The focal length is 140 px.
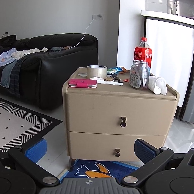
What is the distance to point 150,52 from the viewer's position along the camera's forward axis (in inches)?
24.82

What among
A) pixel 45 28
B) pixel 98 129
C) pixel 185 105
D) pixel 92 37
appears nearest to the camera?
pixel 98 129

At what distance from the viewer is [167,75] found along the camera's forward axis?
3.680 feet

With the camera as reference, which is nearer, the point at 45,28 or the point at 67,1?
the point at 67,1

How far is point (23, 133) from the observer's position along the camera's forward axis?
884mm

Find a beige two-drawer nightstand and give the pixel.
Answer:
(120,111)

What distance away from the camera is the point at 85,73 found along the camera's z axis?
2.413 feet

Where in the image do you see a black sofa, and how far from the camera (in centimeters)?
[33,67], 102.9 centimeters

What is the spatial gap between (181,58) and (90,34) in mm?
1330

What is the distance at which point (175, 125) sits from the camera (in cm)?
110.7

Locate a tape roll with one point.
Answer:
(97, 71)

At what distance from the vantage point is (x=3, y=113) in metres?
1.11

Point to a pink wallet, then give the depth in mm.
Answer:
(82, 83), 494 mm

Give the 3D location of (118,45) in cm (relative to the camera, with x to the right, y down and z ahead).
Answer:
(22.3, -51.7, 132.7)

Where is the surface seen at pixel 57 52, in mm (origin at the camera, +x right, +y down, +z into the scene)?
(-360, -420, 1209)

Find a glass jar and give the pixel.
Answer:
[139,77]

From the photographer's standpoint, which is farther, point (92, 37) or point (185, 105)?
point (92, 37)

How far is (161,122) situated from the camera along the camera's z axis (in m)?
0.50

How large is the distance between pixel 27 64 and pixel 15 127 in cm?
53.8

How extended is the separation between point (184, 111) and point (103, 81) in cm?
98.1

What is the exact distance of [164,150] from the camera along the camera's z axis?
92mm

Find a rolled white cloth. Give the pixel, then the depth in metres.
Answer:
[157, 84], 0.473 metres

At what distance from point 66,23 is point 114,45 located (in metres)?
0.88
